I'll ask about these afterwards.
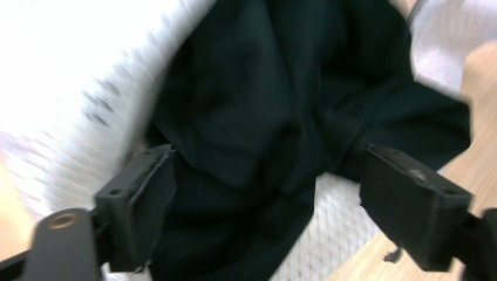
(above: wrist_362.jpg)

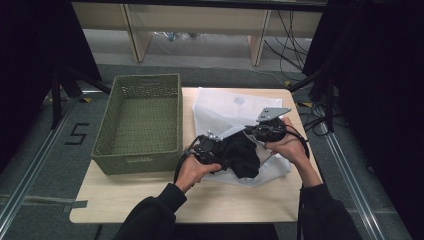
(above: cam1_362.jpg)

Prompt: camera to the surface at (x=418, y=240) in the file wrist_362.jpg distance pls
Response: 0.069 m.

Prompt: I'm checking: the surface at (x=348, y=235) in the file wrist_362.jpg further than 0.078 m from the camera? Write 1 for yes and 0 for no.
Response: 1

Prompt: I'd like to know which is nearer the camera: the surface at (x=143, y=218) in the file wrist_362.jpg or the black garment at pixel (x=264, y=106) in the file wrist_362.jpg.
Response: The surface at (x=143, y=218) in the file wrist_362.jpg.

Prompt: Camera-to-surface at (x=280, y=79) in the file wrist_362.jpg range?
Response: 0.148 m.

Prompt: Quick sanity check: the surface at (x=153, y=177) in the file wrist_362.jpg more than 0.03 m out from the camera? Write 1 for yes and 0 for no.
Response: 1

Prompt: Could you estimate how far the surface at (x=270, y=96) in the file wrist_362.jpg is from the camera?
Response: 0.143 m.

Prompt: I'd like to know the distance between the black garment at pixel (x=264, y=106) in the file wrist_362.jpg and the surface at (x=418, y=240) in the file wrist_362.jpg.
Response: 0.096 m.

